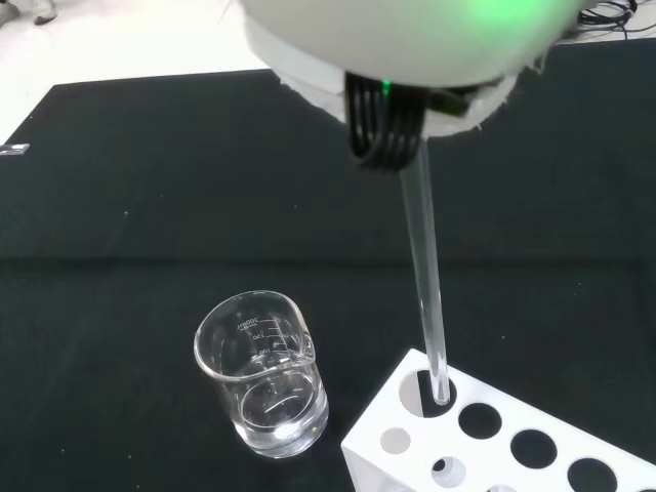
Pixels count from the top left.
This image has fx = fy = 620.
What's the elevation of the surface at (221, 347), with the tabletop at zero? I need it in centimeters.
7.2 centimeters
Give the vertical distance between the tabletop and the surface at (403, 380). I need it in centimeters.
8.6 centimeters
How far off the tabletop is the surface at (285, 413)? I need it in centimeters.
4.4 centimeters
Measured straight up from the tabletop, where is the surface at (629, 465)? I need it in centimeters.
9.1 centimeters
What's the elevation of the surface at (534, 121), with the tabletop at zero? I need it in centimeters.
0.0 centimeters
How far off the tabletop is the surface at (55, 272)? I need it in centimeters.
0.0 centimeters
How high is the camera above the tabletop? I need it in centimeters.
38.9 centimeters
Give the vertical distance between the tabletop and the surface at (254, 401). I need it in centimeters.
6.5 centimeters
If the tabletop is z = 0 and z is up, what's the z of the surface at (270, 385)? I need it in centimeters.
7.7 centimeters
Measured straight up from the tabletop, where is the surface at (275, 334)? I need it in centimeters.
5.7 centimeters
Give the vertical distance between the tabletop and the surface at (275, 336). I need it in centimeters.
5.3 centimeters
